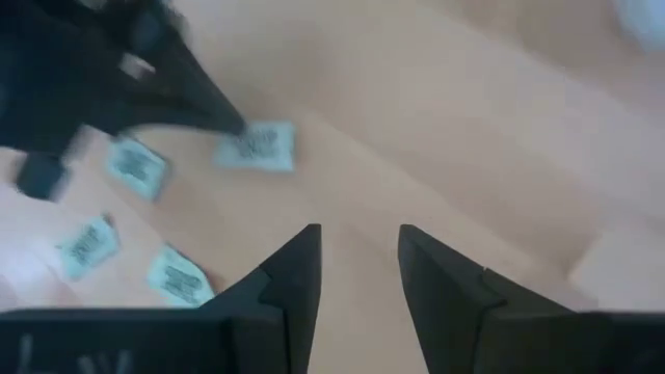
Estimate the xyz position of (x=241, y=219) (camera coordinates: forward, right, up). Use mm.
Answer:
(232, -63, -22)

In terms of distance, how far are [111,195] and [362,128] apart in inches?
8.33

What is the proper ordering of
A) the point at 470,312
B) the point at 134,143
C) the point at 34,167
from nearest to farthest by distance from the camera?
the point at 470,312 → the point at 34,167 → the point at 134,143

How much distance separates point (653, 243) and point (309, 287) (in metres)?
0.183

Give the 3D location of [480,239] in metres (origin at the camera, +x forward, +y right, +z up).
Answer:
(0.185, 0.082, -0.028)

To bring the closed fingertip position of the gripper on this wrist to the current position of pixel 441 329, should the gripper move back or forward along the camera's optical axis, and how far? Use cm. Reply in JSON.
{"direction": "back", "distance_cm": 3.3}

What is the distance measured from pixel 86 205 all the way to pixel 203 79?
0.165 meters

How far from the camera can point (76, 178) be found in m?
0.283

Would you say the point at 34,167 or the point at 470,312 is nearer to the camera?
the point at 470,312

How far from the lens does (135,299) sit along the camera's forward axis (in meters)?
0.256

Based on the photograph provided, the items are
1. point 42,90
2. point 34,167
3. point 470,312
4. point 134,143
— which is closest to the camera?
point 470,312

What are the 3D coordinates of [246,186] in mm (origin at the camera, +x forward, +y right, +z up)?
(232, -59, 1)

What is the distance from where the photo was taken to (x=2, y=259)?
1.003 ft

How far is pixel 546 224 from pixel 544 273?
2.6 centimetres

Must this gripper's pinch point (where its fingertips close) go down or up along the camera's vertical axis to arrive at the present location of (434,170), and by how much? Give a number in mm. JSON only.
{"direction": "up", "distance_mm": 29}

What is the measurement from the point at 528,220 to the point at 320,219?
118mm

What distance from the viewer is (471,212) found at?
7.39 inches

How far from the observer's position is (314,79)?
0.222 meters

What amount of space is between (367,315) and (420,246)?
0.430ft

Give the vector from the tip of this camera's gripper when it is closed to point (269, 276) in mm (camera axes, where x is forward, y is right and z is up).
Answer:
(-41, -23, 0)

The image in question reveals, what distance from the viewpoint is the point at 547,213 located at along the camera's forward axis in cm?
17.6

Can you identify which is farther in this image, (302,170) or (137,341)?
(302,170)

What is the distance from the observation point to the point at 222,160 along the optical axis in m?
0.240

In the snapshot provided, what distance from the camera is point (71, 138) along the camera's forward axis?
0.179 metres

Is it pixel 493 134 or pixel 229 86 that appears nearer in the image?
pixel 493 134

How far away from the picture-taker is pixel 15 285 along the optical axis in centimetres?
29.9

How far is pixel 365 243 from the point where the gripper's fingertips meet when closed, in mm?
98
